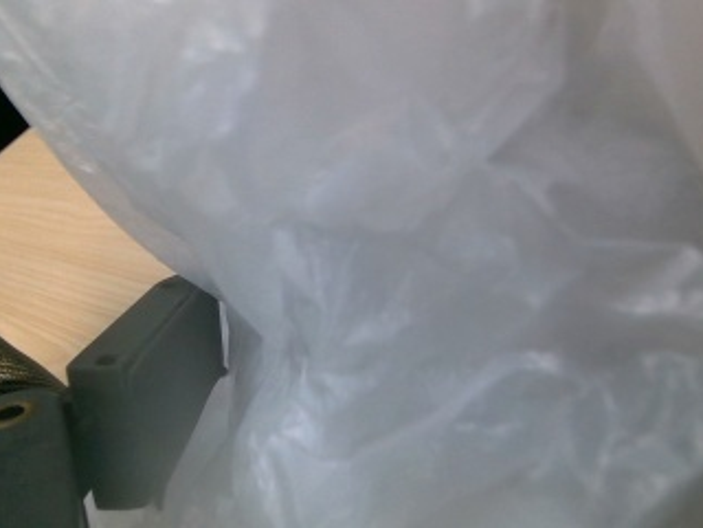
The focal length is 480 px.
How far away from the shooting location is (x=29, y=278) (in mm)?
350

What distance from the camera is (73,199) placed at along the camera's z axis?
0.407 meters

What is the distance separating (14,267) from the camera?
0.366 metres

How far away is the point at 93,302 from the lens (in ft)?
0.999

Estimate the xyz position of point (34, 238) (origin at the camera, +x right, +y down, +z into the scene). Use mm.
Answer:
(-256, -20, 384)

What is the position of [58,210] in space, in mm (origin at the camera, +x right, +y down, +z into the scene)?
(-248, -46, 404)

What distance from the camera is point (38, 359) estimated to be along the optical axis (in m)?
0.287

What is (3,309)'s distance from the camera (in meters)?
0.335

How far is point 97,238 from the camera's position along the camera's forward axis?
35.1cm

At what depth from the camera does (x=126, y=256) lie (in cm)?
32.5

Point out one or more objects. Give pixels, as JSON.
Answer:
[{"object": "bag", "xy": [462, 289]}]
